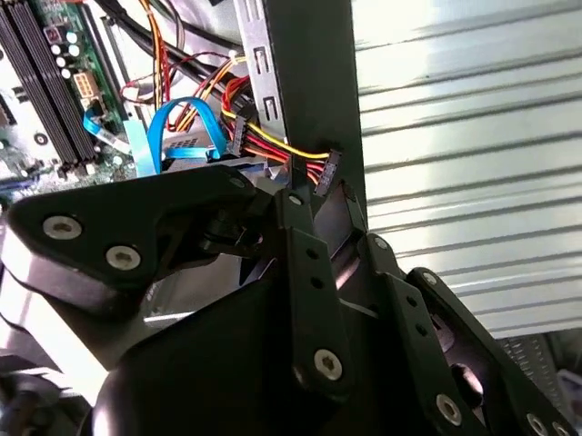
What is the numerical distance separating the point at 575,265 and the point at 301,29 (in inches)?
18.99

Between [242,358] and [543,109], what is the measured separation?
1.315 ft

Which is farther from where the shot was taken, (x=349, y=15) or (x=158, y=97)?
(x=158, y=97)

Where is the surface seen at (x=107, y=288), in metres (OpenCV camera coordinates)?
(-0.034, 0.013, 0.067)

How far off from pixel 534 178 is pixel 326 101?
32.9cm

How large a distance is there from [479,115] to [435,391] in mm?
347

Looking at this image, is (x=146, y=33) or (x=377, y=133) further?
(x=377, y=133)

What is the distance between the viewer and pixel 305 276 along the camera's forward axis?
0.085 meters

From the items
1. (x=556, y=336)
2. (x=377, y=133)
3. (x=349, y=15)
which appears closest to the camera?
(x=349, y=15)

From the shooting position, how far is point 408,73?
0.328 metres

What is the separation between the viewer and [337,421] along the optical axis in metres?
0.065

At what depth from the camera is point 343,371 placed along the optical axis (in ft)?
0.218

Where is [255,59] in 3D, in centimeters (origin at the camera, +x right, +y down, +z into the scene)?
(-1.6, -7.1, 16.3)

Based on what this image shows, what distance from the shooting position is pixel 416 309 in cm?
9.4

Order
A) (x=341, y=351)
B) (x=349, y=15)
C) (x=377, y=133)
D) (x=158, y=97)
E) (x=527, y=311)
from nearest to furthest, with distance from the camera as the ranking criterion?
(x=341, y=351), (x=349, y=15), (x=158, y=97), (x=377, y=133), (x=527, y=311)

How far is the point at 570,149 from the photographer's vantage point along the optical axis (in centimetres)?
36.9

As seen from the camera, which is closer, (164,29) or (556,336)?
(164,29)

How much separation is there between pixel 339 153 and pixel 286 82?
4.1 cm

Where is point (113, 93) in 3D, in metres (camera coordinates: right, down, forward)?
(-0.157, -0.110, 0.317)

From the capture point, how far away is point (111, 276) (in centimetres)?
6.7

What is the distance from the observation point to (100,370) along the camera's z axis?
0.206ft

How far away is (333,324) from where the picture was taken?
7.6 centimetres

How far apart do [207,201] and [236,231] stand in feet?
0.067
